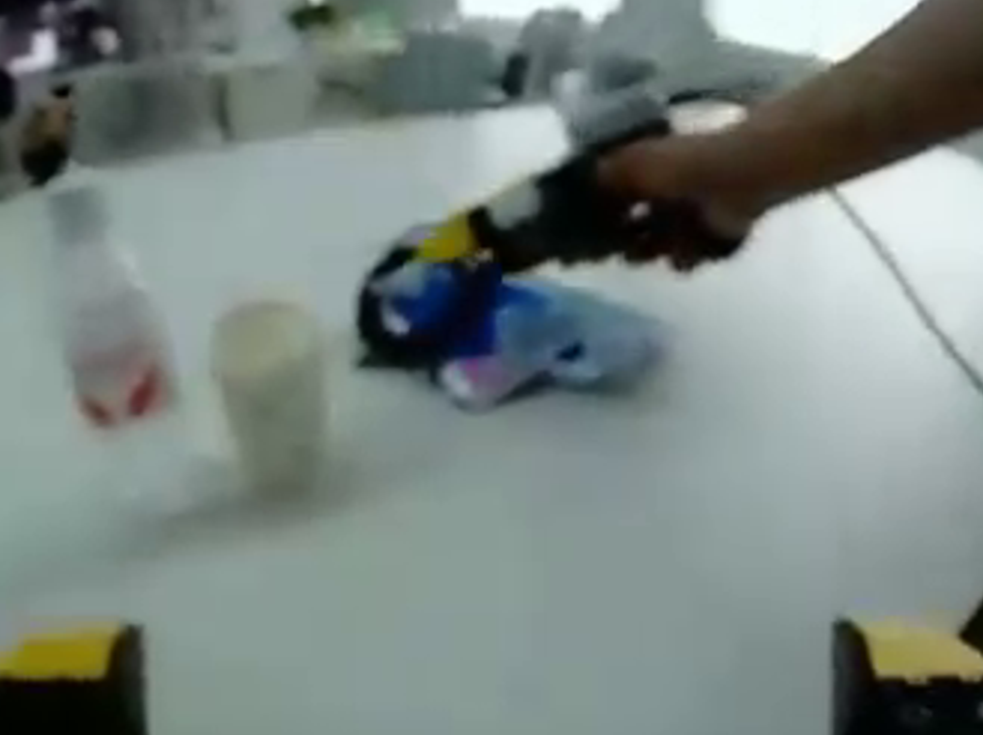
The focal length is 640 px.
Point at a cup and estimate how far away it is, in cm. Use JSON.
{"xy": [264, 354], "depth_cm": 29.1}
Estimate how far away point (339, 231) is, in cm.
64.1
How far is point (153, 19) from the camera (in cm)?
204.8
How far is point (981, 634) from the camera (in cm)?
22.5
